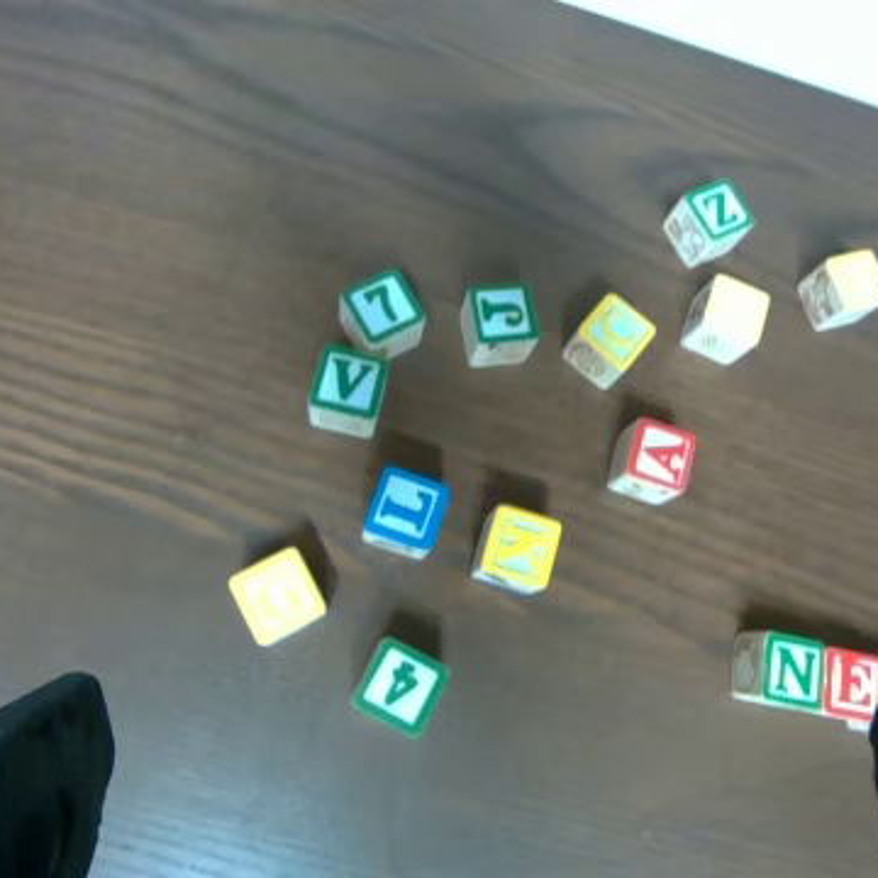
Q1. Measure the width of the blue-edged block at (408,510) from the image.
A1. 0.031 m

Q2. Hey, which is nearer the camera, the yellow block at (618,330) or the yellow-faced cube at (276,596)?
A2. the yellow-faced cube

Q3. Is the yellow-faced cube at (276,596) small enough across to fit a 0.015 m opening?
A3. no

